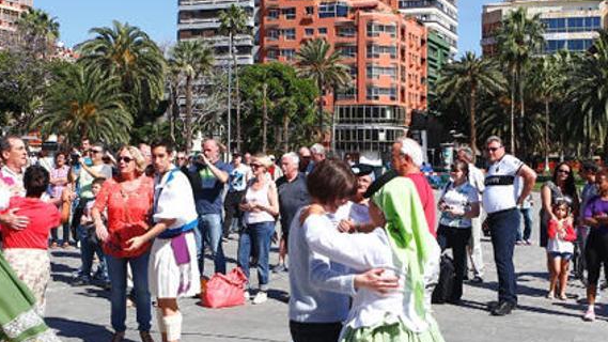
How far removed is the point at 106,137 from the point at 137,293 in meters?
48.5

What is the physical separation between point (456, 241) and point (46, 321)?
16.8 ft

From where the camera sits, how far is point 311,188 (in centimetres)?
415

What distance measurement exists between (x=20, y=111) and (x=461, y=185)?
65.2 m

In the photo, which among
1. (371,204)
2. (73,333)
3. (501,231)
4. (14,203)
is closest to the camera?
(371,204)

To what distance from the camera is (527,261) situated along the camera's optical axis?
15162 millimetres

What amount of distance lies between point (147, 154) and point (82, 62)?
171 feet

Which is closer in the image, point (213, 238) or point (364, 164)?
point (364, 164)

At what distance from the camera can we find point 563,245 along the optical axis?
36.4ft

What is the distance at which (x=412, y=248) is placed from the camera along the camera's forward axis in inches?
159

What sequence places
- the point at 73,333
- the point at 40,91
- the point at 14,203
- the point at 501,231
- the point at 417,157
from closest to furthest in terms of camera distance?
the point at 417,157 < the point at 14,203 < the point at 73,333 < the point at 501,231 < the point at 40,91

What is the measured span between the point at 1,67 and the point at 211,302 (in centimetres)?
6384

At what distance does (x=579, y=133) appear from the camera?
52706mm

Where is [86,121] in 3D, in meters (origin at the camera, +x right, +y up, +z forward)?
(-14.02, 3.20, 53.82)

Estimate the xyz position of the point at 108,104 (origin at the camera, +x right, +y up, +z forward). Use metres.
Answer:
(-12.78, 4.37, 54.76)

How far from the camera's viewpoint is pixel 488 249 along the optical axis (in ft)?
56.5

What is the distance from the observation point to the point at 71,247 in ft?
51.4

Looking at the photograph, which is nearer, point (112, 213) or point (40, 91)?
point (112, 213)

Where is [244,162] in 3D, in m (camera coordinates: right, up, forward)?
(-1.27, 0.17, 17.78)

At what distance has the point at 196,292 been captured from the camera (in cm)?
704

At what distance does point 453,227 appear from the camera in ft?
35.4

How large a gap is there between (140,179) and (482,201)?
4724 mm

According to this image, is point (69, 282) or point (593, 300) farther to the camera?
point (69, 282)
